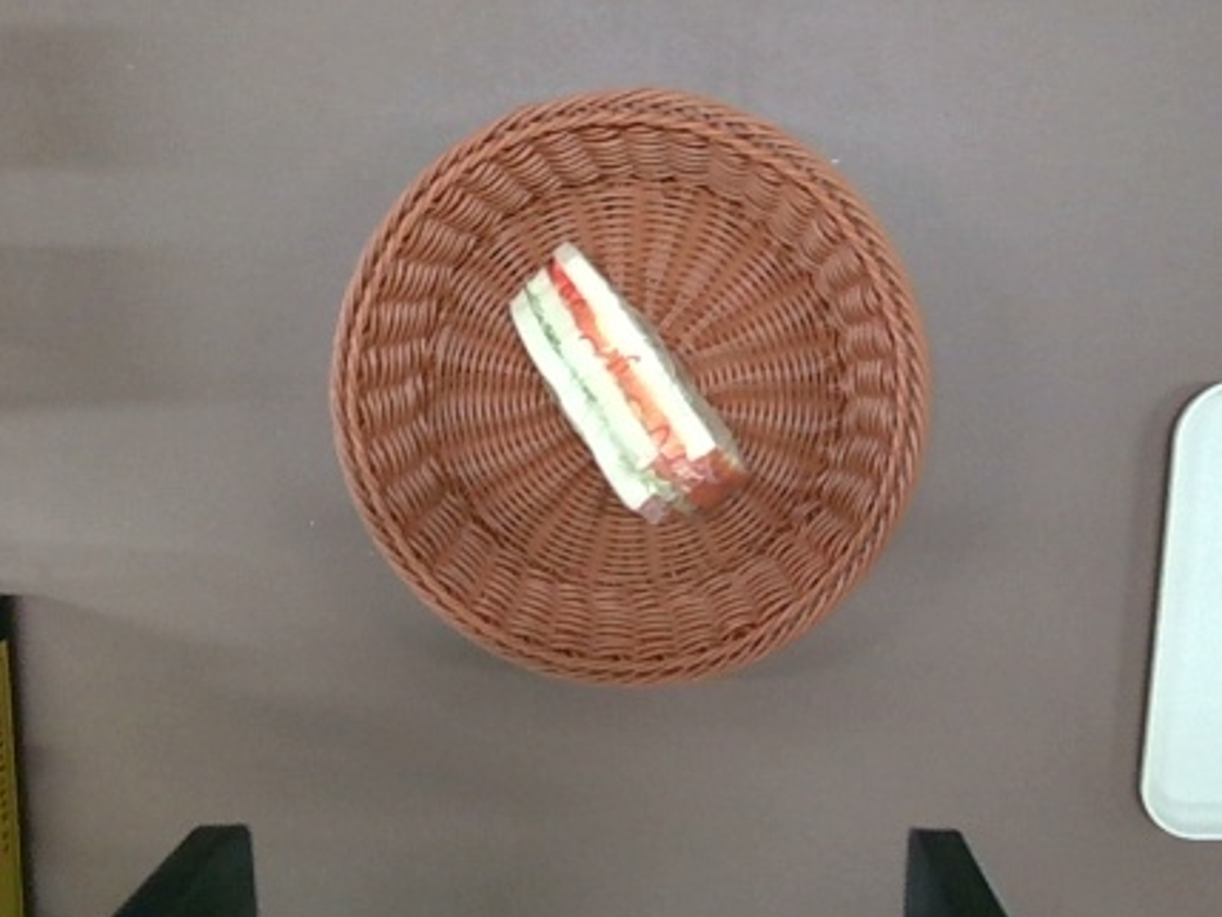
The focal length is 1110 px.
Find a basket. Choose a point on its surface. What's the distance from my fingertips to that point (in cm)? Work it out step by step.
Where the fingertips would meet: pixel (589, 844), depth ≈ 16.3 cm
Basket: pixel (730, 234), depth ≈ 57.0 cm
Forward = object depth - fingertip depth = 57.0 - 16.3 = 40.7 cm
Right of the fingertips ≈ 4.3 cm
Down from the fingertips ≈ -18.4 cm
Straight-line distance = sqrt(forward^2 + right^2 + down^2) = sqrt(40.7^2 + 4.3^2 + (-18.4)^2) = 44.9 cm
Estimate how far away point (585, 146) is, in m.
0.537
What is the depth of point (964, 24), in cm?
56.3
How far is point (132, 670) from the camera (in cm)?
63.4
